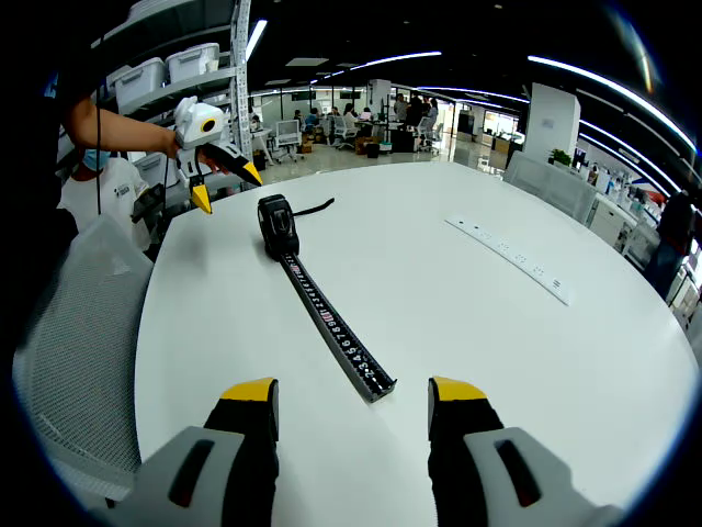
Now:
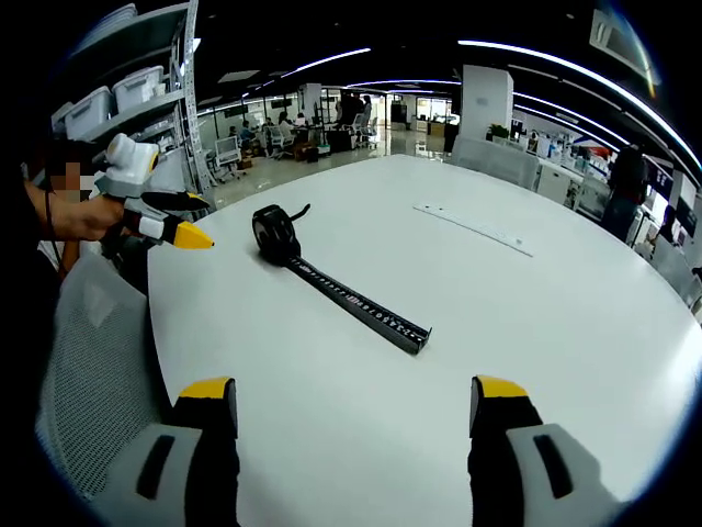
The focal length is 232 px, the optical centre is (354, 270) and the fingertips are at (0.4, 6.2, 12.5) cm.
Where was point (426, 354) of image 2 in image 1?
[384, 404]
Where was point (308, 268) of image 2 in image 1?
[299, 268]
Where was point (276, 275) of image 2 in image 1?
[268, 269]
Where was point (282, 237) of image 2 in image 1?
[277, 230]
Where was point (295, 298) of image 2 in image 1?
[276, 299]
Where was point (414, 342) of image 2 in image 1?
[371, 389]
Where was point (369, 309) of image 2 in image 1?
[339, 332]
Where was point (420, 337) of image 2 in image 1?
[380, 386]
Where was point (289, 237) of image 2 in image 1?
[286, 231]
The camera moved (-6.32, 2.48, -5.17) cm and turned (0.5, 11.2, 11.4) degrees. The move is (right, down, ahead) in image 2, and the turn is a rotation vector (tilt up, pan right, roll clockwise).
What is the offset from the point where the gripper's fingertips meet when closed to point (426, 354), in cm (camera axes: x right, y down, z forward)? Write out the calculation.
In image 1: (384, 404)
Lens distortion: large, but it mostly cancels out here
Corrected for the turn = (384, 404) rotated by (-0.5, -11.2, -11.4) degrees = (365, 400)
Parallax in x = 365 - 426 = -61 px
Pixels from centre = 365 - 354 = 11 px
Depth = (focal length * move right - pixels from centre * move ahead) / parallax = (232 * (-6.32) - 11 * (-5.17)) / (-61) = (-1466.24 - (-56.87)) / (-61) = -1409.37 / (-61) = 23.1 cm
Right of the camera ~ 7.7 cm
Down from the camera ~ 9.0 cm
Offset = (right, down, depth) - fingertips = (7.7, 9.0, 23.1) - (0.4, 6.2, 12.5) = (7.3, 2.8, 10.6) cm
Between the fingers? no
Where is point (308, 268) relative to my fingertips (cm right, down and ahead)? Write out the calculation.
In image 1: (299, 268)
Lens distortion: small
Corrected for the turn = (299, 268) rotated by (-0.5, -11.2, -11.4) degrees = (249, 286)
Parallax in x = 249 - 308 = -59 px
Pixels from centre = 249 - 354 = -105 px
Depth = (focal length * move right - pixels from centre * move ahead) / parallax = (232 * (-6.32) - (-105) * (-5.17)) / (-59) = (-1466.24 - 542.85) / (-59) = -2009.09 / (-59) = 34.1 cm
Right of the camera = (x - centre x) * depth / focal length = (308 - 354) * 34.1 / 232 = -6.8 cm
Down from the camera = (y - centre y) * depth / focal length = (268 - 270) * 34.1 / 232 = -0.3 cm
Offset = (right, down, depth) - fingertips = (-6.8, -0.3, 34.1) - (0.4, 6.2, 12.5) = (-7.2, -6.5, 21.6) cm
Between the fingers? no
